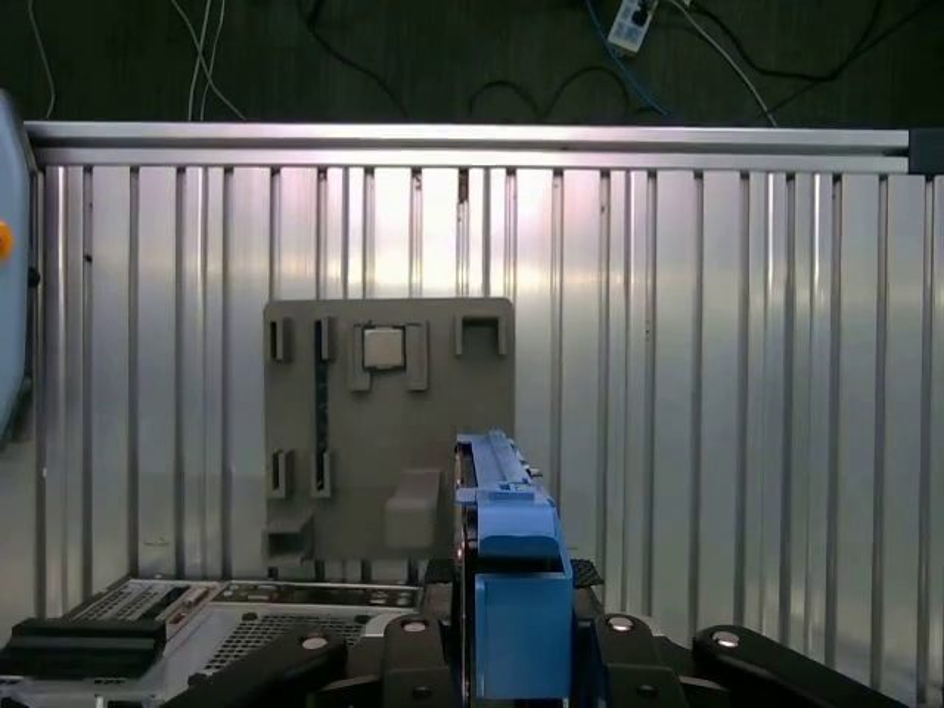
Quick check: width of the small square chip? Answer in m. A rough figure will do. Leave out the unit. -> 0.03
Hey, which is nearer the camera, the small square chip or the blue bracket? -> blue bracket
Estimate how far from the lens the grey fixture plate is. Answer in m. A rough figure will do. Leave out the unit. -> 0.49
